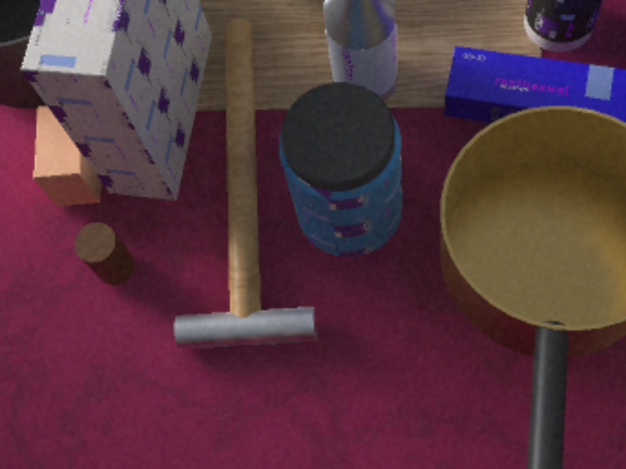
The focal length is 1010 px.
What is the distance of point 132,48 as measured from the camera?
698mm

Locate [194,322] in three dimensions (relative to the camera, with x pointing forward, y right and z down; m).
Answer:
(0.794, -0.094, 0.069)

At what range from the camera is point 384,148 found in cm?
69.8

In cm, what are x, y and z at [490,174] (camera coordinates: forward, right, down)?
(83.7, 14.4, -5.0)

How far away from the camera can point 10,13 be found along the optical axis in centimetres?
94.2

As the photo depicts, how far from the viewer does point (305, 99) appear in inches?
28.20

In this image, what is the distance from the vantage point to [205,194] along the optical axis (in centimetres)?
86.2

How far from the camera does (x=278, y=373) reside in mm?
804

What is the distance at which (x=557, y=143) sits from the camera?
80.6 cm

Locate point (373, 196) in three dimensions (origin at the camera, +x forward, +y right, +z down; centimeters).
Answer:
(72.0, 4.2, -2.8)

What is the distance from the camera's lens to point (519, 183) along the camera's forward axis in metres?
0.836

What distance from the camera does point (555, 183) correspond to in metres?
0.834
